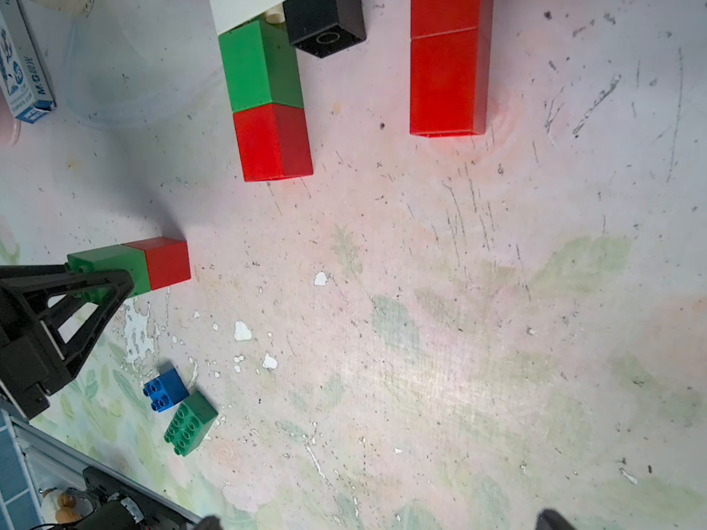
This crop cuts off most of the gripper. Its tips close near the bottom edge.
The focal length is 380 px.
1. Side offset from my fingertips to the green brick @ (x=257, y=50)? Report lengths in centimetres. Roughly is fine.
Left: 7 centimetres.
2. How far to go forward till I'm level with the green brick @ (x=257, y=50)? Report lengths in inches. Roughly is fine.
8 inches.
